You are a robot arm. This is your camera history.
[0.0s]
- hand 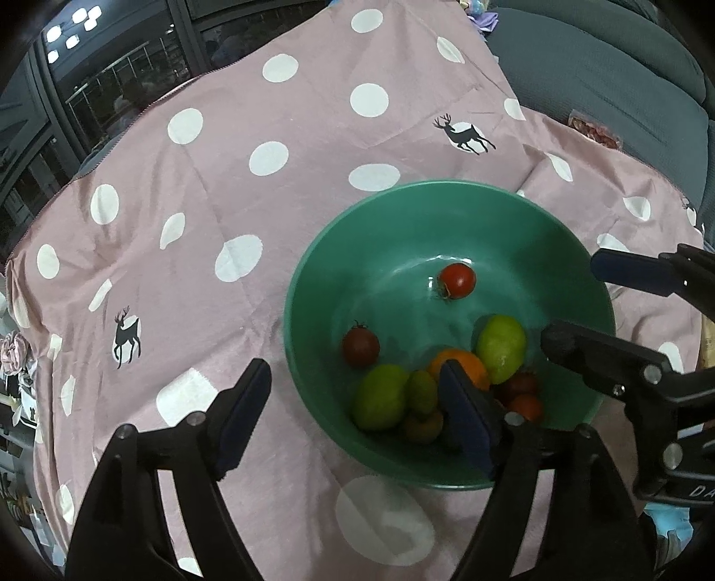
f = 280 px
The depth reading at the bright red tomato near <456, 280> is 21.0 centimetres.
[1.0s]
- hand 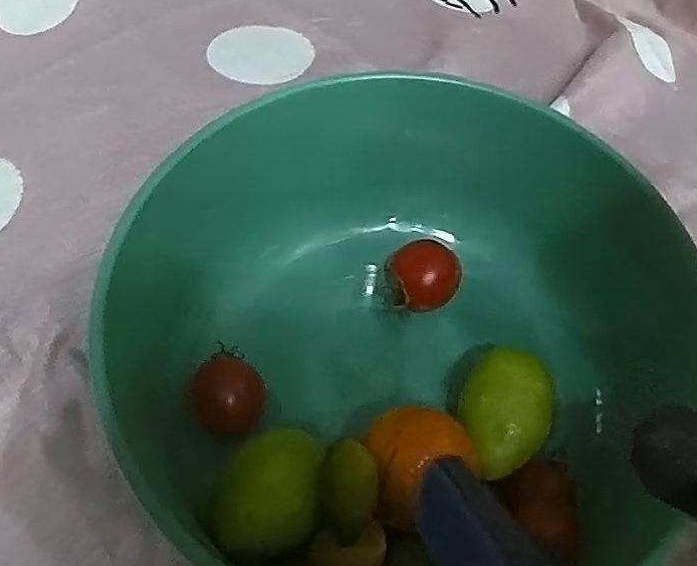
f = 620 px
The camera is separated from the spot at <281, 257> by 26.1 centimetres.
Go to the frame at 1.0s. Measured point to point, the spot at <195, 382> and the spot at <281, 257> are 7.0 centimetres apart.
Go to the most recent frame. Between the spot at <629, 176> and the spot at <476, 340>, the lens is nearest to the spot at <629, 176>.
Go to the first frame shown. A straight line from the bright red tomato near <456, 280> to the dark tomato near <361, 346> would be 9.2 centimetres long.
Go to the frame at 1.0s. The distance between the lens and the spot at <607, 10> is 48.9 centimetres.
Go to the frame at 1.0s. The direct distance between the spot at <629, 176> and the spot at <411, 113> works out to 9.2 centimetres.
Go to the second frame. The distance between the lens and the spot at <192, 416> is 21.7 centimetres.
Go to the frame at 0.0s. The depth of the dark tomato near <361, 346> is 19.4 centimetres.
